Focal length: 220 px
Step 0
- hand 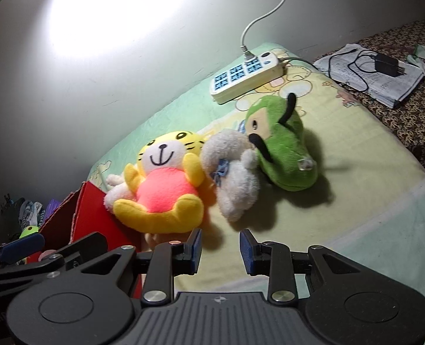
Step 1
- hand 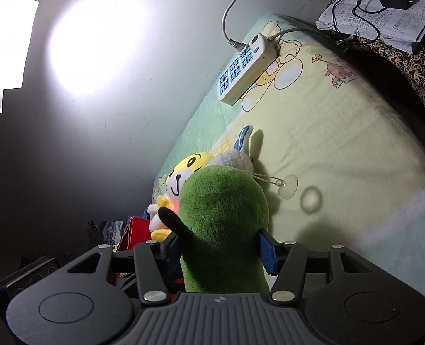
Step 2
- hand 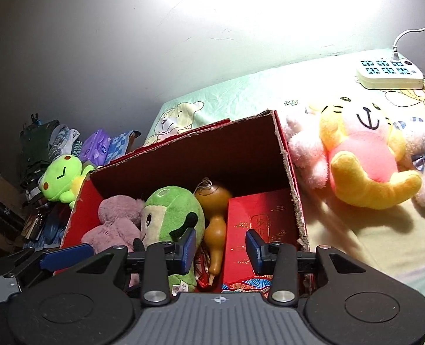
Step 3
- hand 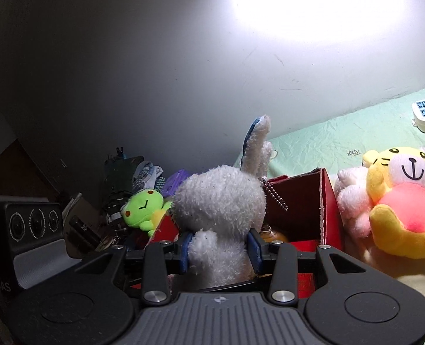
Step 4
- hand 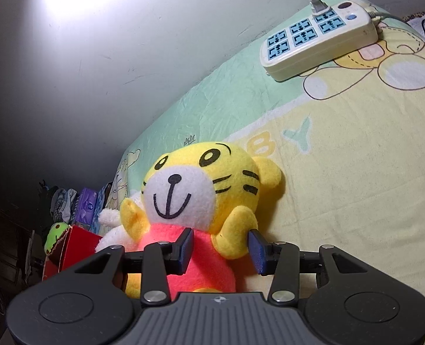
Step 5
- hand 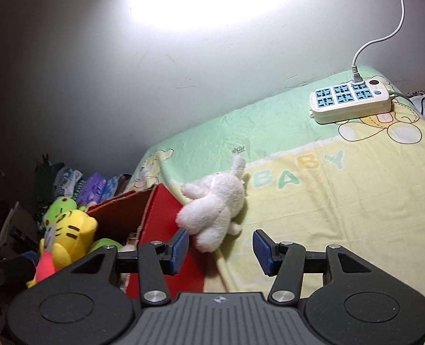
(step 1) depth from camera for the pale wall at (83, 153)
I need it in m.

0.806 m

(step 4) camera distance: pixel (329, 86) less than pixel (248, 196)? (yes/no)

no

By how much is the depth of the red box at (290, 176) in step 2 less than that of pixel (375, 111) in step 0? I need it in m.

0.214 m

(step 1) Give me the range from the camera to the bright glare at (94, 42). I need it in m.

0.485 m

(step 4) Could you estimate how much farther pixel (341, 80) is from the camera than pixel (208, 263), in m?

0.040 m

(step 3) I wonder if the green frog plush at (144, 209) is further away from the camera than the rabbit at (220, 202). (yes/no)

yes

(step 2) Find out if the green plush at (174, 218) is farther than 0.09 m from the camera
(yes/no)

yes

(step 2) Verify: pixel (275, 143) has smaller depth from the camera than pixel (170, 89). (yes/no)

yes

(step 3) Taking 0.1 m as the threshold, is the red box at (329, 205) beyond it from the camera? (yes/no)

yes

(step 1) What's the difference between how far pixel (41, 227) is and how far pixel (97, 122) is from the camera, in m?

0.586 m

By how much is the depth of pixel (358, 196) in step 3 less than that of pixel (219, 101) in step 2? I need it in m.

0.316 m

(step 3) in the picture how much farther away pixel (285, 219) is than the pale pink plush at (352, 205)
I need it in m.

0.086 m

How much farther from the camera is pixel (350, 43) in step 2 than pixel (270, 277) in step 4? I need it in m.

0.290 m

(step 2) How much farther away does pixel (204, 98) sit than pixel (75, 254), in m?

0.422 m

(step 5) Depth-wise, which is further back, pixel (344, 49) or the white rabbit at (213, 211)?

pixel (344, 49)

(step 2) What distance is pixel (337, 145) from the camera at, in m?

0.233 m

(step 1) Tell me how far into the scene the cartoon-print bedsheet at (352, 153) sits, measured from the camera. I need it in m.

0.185 m

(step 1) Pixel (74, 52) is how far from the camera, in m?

0.493 m

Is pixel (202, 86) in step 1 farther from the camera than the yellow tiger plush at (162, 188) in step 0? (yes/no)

yes

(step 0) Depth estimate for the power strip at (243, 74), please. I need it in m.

0.435 m

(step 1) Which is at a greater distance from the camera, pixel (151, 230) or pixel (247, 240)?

pixel (151, 230)

